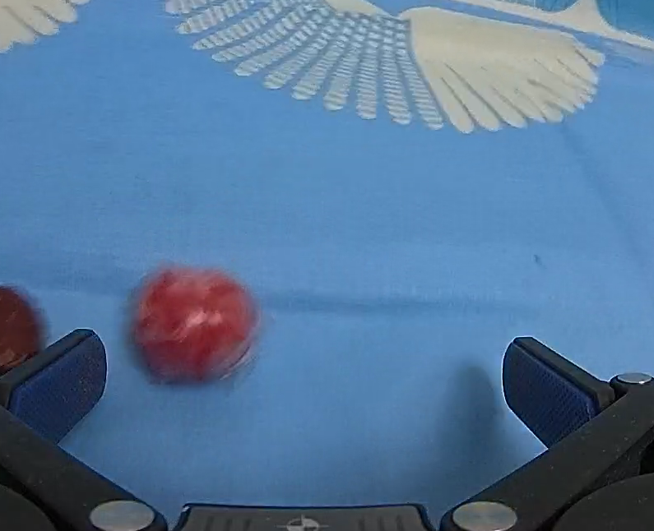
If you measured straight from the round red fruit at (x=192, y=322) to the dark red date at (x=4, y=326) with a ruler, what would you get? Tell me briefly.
The distance is about 2.0 inches.

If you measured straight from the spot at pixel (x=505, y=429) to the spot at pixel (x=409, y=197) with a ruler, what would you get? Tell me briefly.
The distance is about 3.9 inches.

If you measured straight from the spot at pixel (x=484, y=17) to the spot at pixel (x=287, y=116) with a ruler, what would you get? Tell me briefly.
The distance is about 7.5 inches.

